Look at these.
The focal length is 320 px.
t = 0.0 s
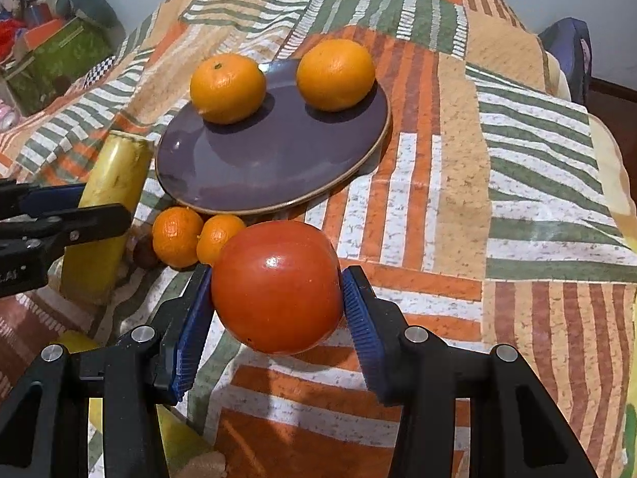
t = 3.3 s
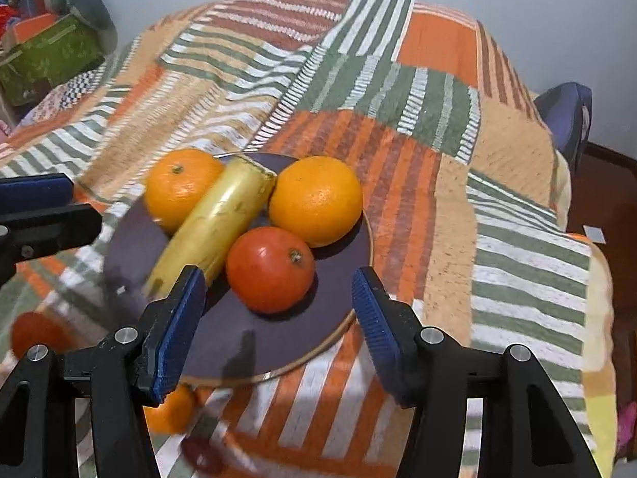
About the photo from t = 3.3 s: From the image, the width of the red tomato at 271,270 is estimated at 4.7 centimeters.
